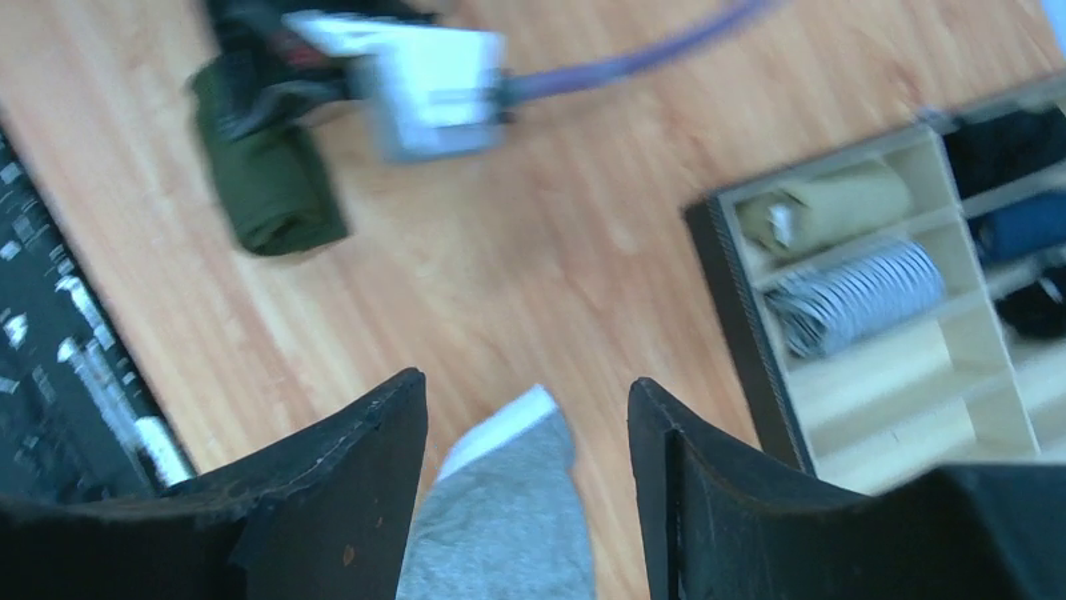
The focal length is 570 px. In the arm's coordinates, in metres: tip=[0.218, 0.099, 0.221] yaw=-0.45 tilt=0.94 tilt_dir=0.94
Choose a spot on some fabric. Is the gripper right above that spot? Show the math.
Fabric: at (265, 166)
Where the gripper would land: (464, 359)
Offset right in the picture ≈ -0.107 m
Offset up in the picture ≈ 0.105 m
Picture right, in the arm's axes = (cos(yaw), sin(yaw)) = (cos(-0.45), sin(-0.45)) = (0.900, -0.435)
Picture up, in the arm's axes = (-sin(yaw), cos(yaw)) = (0.435, 0.900)
Move = offset right × picture right + offset up × picture up = -0.107 × (0.900, -0.435) + 0.105 × (0.435, 0.900) = (-0.051, 0.141) m
Target = tip + move = (0.218, 0.099) + (-0.051, 0.141) = (0.167, 0.240) m
Distance to move = √((-0.051)² + 0.141²) = 0.150 m
Lined up (within 0.02 m)? 0.150 ≥ 0.02, so no
